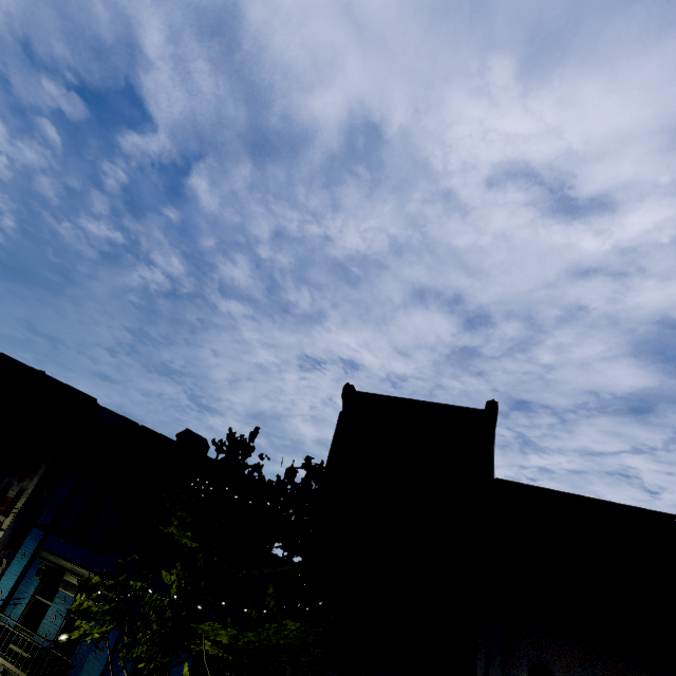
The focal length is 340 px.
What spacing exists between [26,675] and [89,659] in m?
1.42

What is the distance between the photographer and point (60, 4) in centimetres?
7931

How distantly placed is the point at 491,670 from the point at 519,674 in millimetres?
646

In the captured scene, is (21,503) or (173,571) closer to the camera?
(173,571)

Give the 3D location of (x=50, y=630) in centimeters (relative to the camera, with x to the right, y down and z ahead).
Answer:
(-937, 951, 1101)

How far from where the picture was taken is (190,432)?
42.1 feet

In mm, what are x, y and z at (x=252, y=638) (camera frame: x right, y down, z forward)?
(-1560, 5515, 6203)

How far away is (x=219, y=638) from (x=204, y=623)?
0.38 meters

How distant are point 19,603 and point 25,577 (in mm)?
811

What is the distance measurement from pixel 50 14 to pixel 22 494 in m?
118

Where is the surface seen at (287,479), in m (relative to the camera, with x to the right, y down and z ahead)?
(-1.08, 3.03, 7.27)

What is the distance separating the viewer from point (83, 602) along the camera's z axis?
5.44 m

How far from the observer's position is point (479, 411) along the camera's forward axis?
11523 millimetres

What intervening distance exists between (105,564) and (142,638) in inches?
294

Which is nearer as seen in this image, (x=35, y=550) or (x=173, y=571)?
(x=173, y=571)

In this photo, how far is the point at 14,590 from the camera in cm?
1191

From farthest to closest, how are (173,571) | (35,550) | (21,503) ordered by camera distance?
1. (21,503)
2. (35,550)
3. (173,571)

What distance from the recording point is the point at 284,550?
8.13m

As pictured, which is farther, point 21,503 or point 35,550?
point 21,503

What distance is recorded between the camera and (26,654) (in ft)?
33.2

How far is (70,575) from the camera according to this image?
11.7 metres

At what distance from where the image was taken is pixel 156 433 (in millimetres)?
19547

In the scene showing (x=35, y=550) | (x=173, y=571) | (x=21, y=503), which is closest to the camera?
(x=173, y=571)
